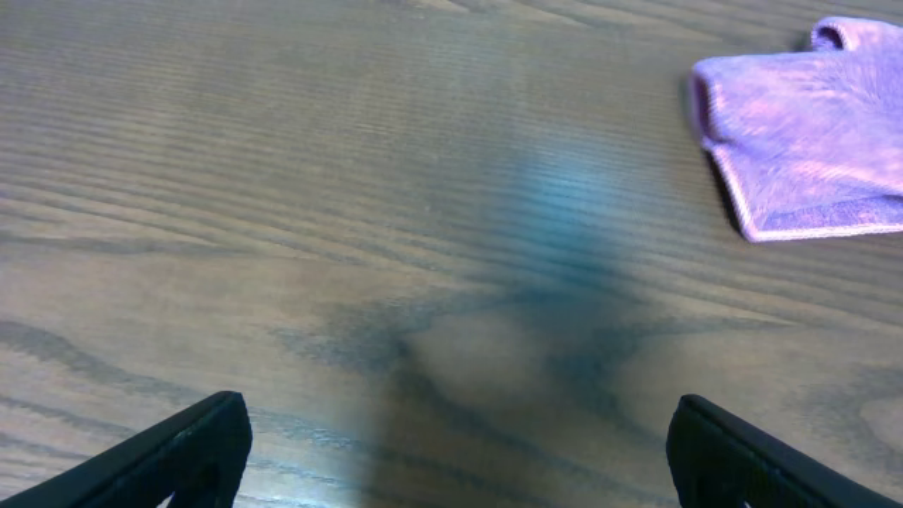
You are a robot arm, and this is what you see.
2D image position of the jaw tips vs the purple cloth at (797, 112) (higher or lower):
lower
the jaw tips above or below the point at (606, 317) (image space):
below
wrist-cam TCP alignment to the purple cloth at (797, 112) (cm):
17 to the right, 4 up
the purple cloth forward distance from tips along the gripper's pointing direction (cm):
16
